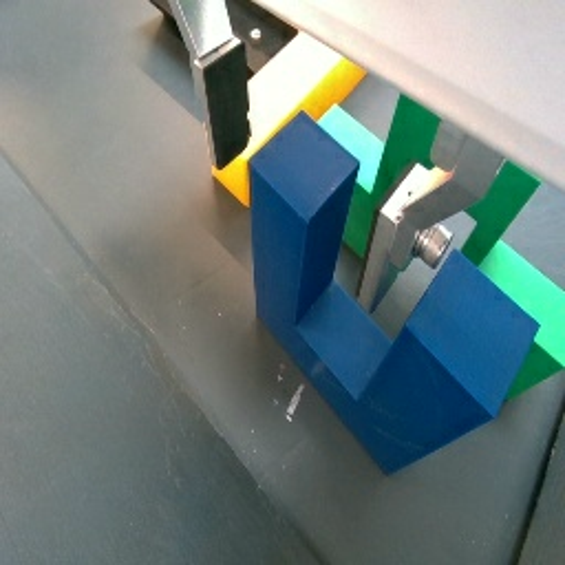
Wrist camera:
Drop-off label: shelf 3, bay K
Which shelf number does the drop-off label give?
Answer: Shelf 3
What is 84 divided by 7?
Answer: It is 12
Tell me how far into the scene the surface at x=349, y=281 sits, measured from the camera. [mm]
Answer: 223
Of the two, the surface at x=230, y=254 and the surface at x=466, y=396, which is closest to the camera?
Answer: surface at x=466, y=396
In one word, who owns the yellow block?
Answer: Unknown
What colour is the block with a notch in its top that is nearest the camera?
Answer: The notched block nearest the camera is blue.
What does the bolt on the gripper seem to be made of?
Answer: Shiny metal
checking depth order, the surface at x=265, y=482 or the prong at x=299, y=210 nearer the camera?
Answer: prong at x=299, y=210
